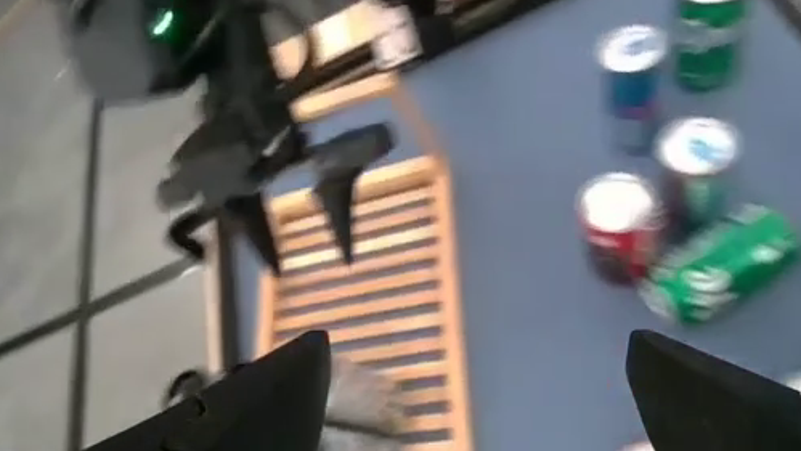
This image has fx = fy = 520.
spatial distance the green can seen at (735, 257) to the red can seen at (617, 199): 4.5 in
the red can seen at (617, 199) aperture needed: 2.4 in
